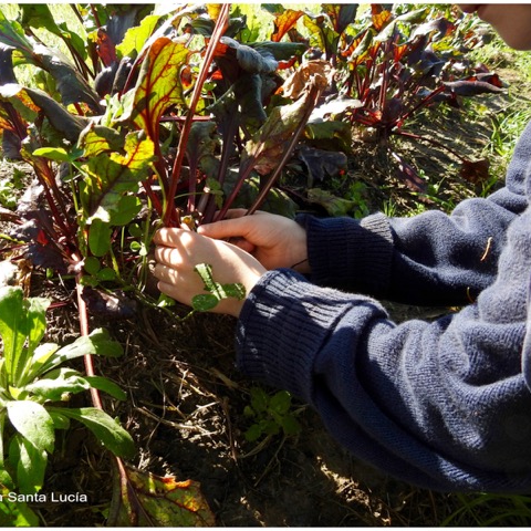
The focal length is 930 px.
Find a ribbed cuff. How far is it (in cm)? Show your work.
Position in the image: (283, 331)
Edge pixels: (278, 387), (289, 270)
Apparent span = sqrt((289 - 278)^2 + (387 - 270)^2) = 118 px
Real span: about 9.5 cm
Depth = focal length * real span / apparent span = 930 * 9.5 / 118 = 74.9 cm
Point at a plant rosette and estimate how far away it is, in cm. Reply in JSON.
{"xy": [7, 413], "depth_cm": 71.9}
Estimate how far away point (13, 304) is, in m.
0.72
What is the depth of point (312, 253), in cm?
86.4
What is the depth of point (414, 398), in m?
0.69
